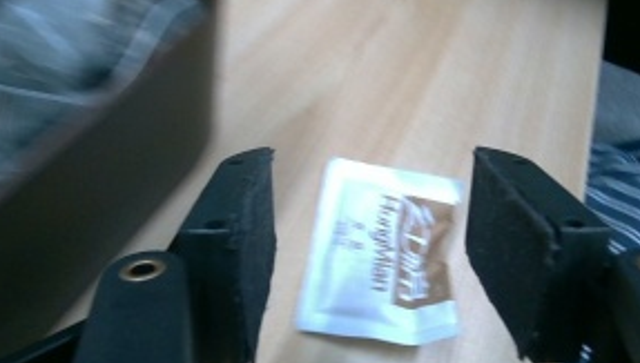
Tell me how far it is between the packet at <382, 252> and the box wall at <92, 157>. 10.0 centimetres
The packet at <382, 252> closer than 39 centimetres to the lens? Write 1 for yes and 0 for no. 1
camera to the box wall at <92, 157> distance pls It's 10.9 centimetres away.
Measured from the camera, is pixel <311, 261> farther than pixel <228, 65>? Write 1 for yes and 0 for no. 0
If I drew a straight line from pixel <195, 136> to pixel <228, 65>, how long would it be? Around 5.8 centimetres.
